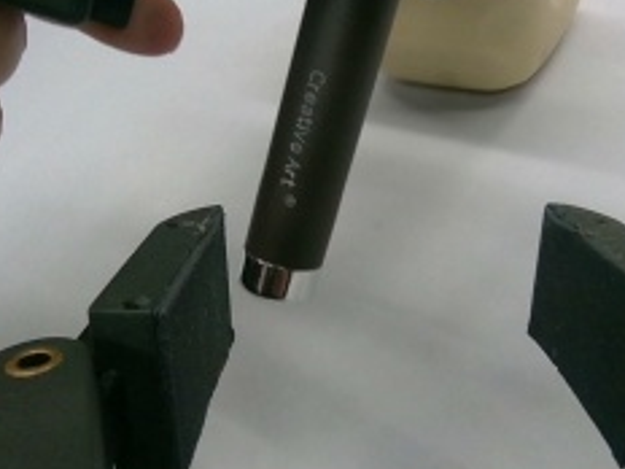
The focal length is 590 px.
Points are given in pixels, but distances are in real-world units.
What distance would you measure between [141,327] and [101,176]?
256 mm

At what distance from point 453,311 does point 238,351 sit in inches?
3.01

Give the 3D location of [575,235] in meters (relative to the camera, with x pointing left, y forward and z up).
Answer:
(-0.044, 0.095, 0.000)

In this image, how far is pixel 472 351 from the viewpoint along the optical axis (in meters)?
0.179

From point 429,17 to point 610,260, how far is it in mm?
175

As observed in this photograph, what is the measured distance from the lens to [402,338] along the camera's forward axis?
0.190 metres

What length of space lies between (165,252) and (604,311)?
0.068m

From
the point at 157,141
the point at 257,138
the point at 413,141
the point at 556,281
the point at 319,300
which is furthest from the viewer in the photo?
the point at 157,141

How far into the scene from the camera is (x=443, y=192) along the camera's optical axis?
22.8cm

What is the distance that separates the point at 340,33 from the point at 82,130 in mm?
265

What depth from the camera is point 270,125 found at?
0.294 meters

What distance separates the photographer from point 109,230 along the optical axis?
10.90 inches

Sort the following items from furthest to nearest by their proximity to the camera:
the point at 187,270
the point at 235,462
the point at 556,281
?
the point at 235,462, the point at 556,281, the point at 187,270

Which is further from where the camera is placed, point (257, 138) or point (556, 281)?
point (257, 138)

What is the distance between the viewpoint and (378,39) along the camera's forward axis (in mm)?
126

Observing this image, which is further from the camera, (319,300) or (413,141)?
(413,141)

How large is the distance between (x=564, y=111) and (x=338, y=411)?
153 millimetres

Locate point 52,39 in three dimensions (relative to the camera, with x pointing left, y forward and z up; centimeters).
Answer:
(19.5, 45.7, 14.7)

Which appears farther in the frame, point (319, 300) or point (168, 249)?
point (319, 300)

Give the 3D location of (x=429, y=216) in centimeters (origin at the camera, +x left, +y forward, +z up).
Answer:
(-4.5, 22.2, 0.7)

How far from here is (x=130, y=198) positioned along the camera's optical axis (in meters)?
0.289

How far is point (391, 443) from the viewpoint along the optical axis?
16.8cm

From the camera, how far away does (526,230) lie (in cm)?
20.3
